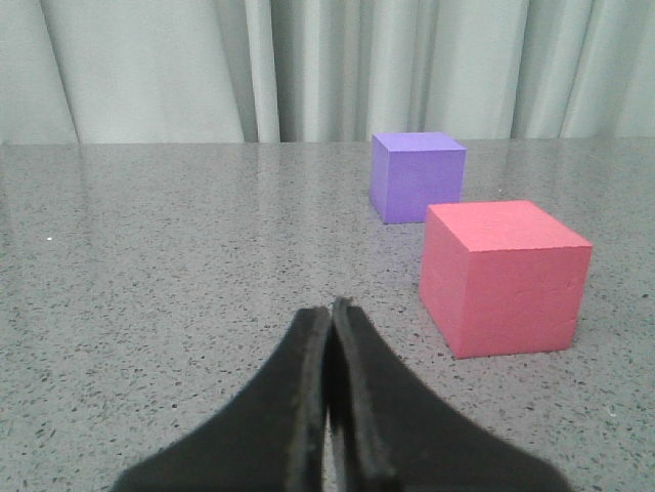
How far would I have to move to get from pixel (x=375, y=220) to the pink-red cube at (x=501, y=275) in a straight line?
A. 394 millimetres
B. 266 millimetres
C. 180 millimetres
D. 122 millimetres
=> C
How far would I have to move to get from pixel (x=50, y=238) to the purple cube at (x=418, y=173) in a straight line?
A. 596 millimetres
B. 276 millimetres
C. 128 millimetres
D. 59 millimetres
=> B
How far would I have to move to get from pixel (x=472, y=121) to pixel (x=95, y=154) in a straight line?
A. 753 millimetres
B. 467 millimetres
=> B
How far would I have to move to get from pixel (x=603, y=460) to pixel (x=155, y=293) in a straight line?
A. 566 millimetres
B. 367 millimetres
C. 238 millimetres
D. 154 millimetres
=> C
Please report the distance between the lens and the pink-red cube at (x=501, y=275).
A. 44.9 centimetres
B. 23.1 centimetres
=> B
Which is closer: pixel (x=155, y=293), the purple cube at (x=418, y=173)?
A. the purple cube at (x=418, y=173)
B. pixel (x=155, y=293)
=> B
